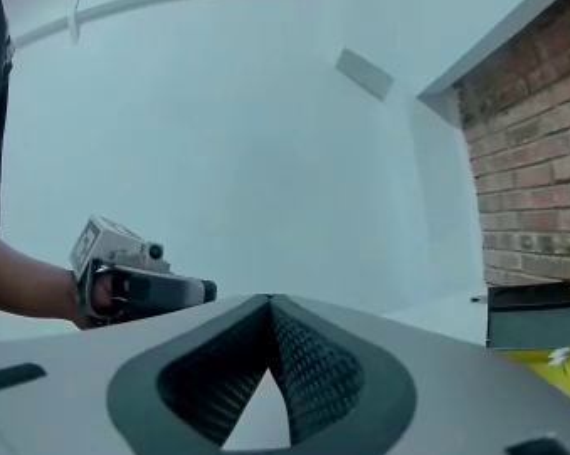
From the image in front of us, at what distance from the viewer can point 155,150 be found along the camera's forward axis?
88.0 cm

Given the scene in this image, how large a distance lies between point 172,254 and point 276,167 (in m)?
0.504

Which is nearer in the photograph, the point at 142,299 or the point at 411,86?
the point at 142,299

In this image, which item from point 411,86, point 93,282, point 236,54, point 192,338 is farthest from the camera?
point 236,54

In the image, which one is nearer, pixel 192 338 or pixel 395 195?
pixel 192 338

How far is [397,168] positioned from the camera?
0.886 meters

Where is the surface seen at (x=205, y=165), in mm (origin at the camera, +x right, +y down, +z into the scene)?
(-295, -226, 895)

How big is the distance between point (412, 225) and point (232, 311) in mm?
874

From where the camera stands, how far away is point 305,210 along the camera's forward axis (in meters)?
0.915

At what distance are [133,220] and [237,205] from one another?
16.20 inches

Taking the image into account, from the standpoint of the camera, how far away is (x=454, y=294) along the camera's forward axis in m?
0.752

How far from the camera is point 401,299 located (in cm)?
91.3

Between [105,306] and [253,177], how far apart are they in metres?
0.730

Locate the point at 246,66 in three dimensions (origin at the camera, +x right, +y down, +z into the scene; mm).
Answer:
(-157, -651, 889)

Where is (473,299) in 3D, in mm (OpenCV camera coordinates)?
(560, 236, 675)

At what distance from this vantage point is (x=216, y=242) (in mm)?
906

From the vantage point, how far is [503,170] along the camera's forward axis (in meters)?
0.615

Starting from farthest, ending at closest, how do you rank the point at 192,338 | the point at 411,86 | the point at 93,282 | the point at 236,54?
1. the point at 236,54
2. the point at 411,86
3. the point at 93,282
4. the point at 192,338

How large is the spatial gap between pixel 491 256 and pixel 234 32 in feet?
4.310

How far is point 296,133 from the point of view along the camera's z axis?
0.908 meters

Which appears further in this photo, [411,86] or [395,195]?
[395,195]

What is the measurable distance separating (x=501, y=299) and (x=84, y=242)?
2.492ft

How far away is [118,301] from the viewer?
9.04 inches
